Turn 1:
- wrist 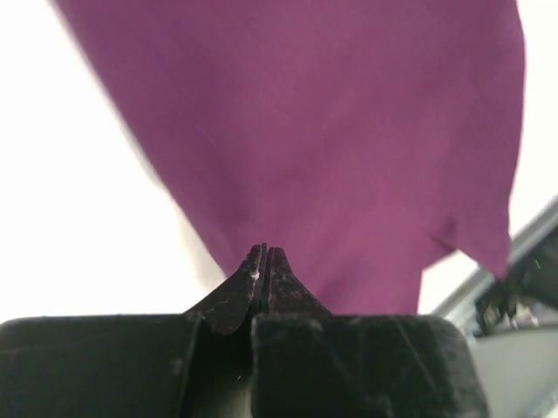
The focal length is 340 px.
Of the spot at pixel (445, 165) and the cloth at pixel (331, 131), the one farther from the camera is the spot at pixel (445, 165).
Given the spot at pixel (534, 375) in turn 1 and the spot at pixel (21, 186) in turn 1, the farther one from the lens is the spot at pixel (534, 375) in turn 1.
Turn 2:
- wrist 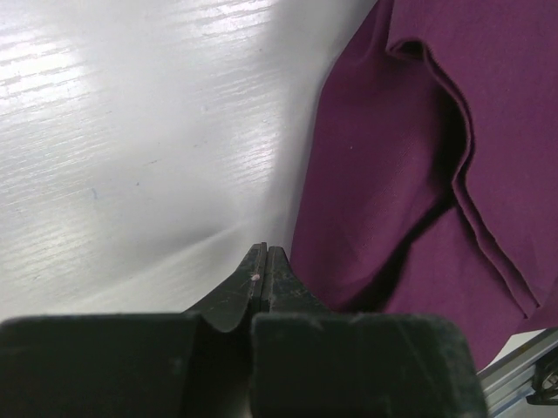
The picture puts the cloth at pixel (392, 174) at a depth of 14.7 centimeters.
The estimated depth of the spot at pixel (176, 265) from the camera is 16.4 centimeters.
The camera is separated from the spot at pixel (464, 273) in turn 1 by 39.6 centimeters.
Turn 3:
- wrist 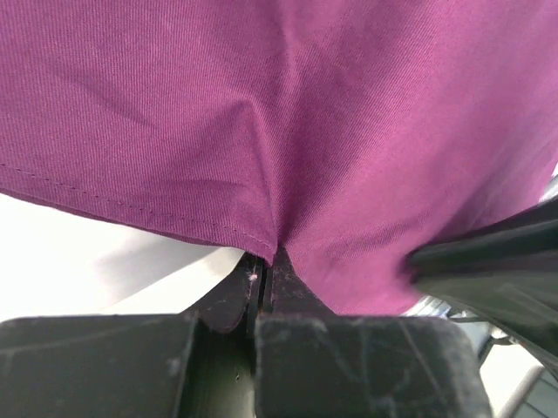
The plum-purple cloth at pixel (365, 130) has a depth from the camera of 12.0 centimeters.
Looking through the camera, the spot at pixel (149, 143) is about 10.5 centimeters away.
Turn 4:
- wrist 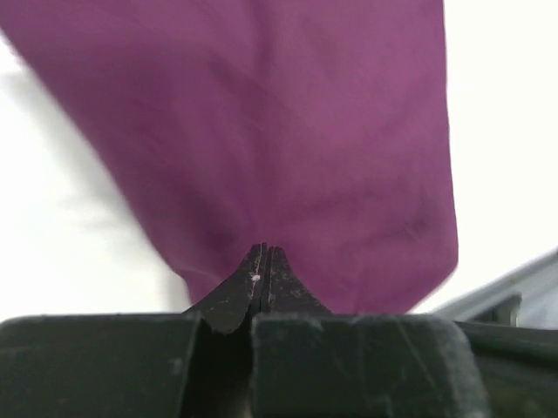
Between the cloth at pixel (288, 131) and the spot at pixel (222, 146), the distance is 4.2 centimeters.
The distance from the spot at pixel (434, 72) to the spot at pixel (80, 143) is 24.6 centimeters.
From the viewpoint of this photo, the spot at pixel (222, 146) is 17.8 centimeters away.
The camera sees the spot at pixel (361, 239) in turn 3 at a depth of 16.6 centimeters.
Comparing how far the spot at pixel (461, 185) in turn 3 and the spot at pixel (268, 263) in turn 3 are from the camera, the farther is the spot at pixel (461, 185) in turn 3.
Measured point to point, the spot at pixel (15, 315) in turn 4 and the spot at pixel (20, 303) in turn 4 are 0.7 centimeters apart.
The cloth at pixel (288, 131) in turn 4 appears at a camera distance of 19.8 centimeters.
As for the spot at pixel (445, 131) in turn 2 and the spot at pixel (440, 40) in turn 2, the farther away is the spot at pixel (445, 131) in turn 2.
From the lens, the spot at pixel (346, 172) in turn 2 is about 15.5 centimeters away.
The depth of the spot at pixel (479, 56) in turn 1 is 24.4 centimeters.
